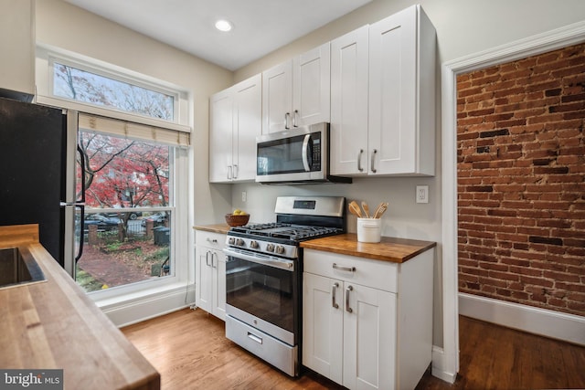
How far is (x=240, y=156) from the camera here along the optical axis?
280 centimetres

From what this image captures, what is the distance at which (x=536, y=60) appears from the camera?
8.15 ft

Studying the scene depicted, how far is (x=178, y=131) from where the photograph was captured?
9.80ft

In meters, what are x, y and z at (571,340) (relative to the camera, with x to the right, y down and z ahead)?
(2.21, 1.15, 2.28)

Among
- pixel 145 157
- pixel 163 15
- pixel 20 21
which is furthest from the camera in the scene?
pixel 145 157

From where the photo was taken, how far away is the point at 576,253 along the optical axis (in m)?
2.32

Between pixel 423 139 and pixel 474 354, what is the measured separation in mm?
1659

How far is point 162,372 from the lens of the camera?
192 cm

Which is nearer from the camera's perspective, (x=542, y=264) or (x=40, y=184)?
(x=40, y=184)

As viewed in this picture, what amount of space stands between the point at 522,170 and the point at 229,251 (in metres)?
2.62

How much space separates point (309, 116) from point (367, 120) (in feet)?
1.64

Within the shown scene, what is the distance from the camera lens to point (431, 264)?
1.89 meters

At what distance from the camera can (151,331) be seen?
2.50 m

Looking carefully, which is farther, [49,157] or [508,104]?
[508,104]

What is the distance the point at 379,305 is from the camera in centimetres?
151

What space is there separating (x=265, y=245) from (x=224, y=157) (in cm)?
135

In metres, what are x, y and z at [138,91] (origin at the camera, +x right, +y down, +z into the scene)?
(-1.50, -1.00, 2.80)

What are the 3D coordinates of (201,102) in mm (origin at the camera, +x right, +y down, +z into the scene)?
(-986, -1001, 3127)

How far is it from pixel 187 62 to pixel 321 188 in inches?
76.3

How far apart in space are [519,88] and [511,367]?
7.45ft

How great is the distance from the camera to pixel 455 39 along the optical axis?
1858 mm

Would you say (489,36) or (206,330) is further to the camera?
(206,330)

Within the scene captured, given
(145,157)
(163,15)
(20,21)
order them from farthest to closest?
1. (145,157)
2. (163,15)
3. (20,21)
